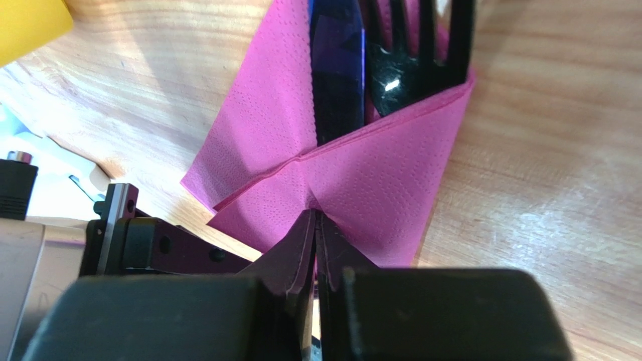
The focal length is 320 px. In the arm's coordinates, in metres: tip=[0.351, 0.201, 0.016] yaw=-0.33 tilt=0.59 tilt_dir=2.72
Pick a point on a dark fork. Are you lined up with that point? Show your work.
Dark fork: at (407, 78)
Where the gripper would land: (320, 210)
Offset right in the image: about 0.029 m
Offset up in the image: about 0.081 m
Image right, in the arm's axes = (cos(yaw), sin(yaw)) = (cos(-0.33), sin(-0.33)) = (0.946, -0.324)
Image up, in the arm's axes = (-sin(yaw), cos(yaw)) = (0.324, 0.946)
Move = offset right * image right + offset up * image up = 0.029 * (0.946, -0.324) + 0.081 * (0.324, 0.946) = (0.054, 0.067) m
New position = tip + move = (0.351, 0.201) + (0.054, 0.067) = (0.405, 0.268) m
Length of the move = sqrt(0.054^2 + 0.067^2) = 0.086 m
Lined up (within 0.02 m)? 0.086 >= 0.02, so no
